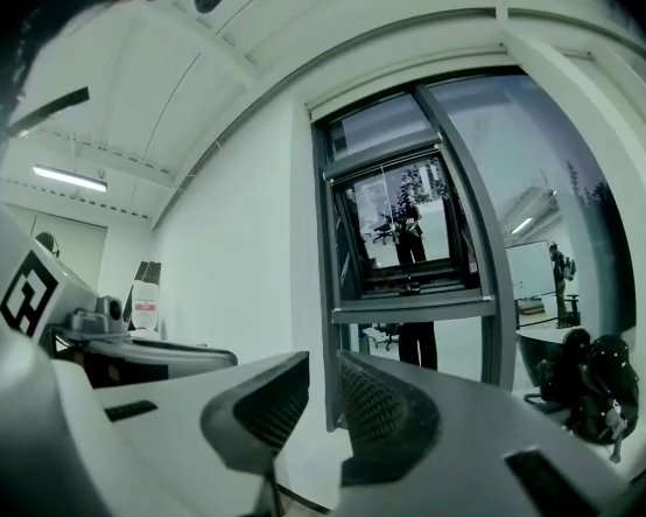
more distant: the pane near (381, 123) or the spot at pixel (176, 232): the spot at pixel (176, 232)
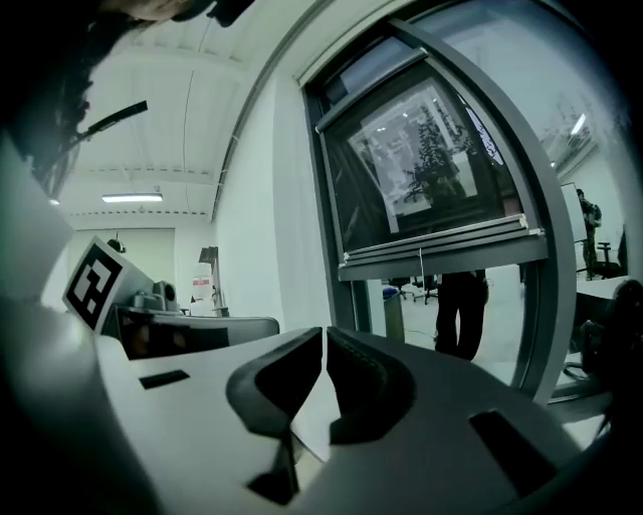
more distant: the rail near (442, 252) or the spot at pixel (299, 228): the spot at pixel (299, 228)
